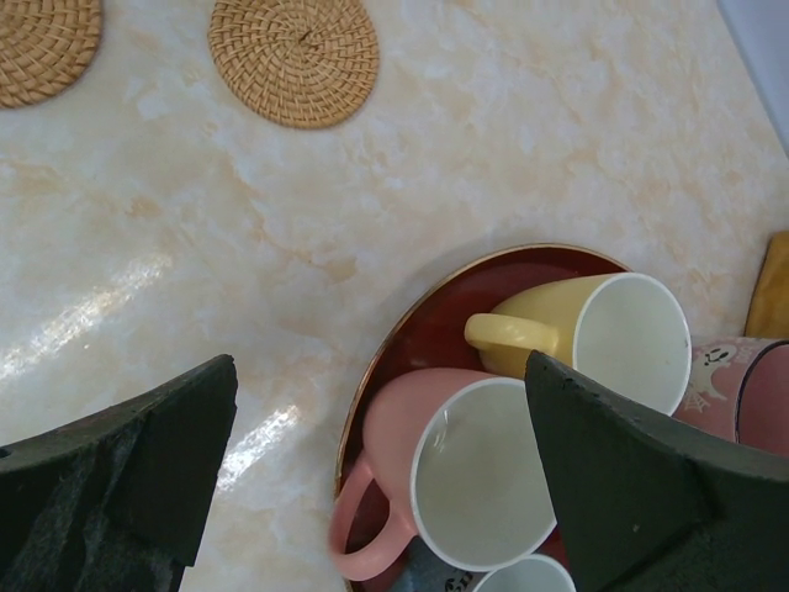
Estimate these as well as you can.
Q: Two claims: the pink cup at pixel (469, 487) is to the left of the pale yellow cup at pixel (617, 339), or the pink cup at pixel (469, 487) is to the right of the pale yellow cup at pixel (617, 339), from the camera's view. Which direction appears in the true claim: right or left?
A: left
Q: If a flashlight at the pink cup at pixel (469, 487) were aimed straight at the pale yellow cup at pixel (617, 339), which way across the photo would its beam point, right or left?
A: right
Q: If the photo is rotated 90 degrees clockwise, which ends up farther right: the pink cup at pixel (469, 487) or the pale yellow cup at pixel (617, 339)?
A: the pale yellow cup
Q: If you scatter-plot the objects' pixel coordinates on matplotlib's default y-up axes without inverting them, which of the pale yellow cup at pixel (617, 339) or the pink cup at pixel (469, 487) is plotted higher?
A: the pink cup
